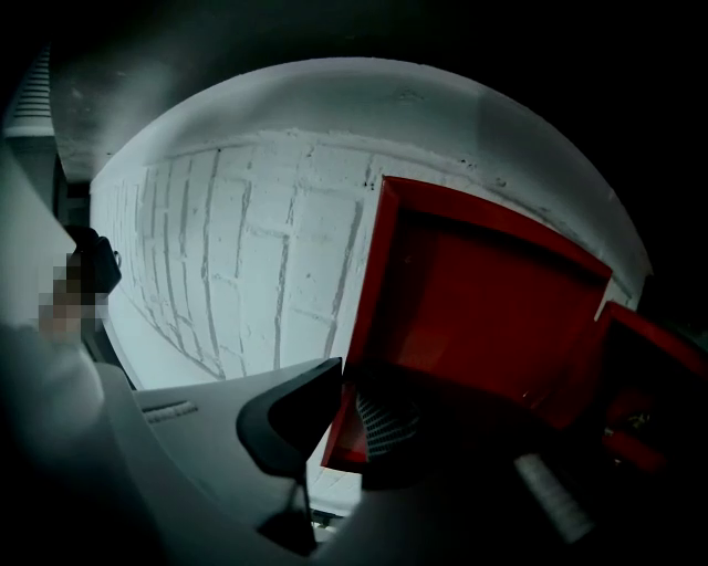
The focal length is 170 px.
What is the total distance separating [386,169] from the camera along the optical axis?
123 mm

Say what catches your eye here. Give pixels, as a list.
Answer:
- red box [649, 381]

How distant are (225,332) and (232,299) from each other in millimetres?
69

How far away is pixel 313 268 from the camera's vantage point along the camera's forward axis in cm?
16.0

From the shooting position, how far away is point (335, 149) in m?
0.124

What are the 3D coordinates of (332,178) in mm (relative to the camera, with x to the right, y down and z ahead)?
(-20, -90, 133)

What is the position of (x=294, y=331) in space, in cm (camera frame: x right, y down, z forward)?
(-7.0, 5.8, 18.5)

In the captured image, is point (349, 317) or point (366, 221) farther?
point (349, 317)

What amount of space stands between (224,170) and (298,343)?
0.224 m

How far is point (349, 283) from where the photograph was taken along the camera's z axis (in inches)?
6.21

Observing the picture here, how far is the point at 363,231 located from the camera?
142 mm

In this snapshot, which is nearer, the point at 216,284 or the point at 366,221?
the point at 366,221

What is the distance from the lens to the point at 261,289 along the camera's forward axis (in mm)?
177

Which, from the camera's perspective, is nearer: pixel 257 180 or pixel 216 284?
pixel 257 180

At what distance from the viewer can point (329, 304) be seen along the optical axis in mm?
168

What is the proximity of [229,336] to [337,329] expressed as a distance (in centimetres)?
17.8

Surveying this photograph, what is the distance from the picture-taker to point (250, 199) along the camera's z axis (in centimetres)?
15.0

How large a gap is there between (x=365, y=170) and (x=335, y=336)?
0.165 meters
